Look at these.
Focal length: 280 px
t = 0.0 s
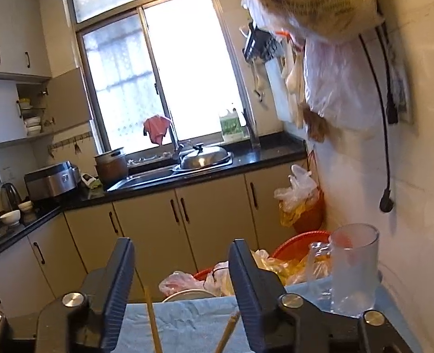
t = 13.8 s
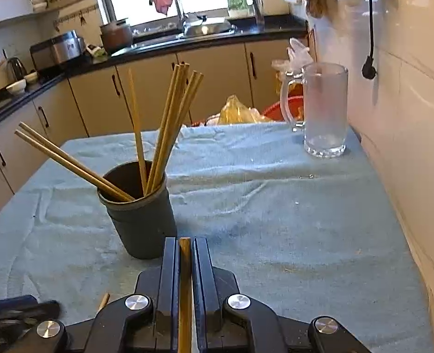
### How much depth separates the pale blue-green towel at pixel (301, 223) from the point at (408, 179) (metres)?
0.12 m

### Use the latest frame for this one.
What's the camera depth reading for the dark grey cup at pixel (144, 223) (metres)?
0.31 m

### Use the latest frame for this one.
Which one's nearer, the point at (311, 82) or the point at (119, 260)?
The point at (119, 260)

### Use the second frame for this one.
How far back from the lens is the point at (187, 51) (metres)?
1.38 m

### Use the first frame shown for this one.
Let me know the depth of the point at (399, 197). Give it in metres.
0.53 m

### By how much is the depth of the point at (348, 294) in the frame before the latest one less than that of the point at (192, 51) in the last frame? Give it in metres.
0.99 m

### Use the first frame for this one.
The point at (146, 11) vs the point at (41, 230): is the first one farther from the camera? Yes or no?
Yes

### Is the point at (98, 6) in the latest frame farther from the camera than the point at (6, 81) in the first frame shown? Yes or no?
Yes

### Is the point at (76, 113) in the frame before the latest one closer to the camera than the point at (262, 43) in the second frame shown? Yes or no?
No

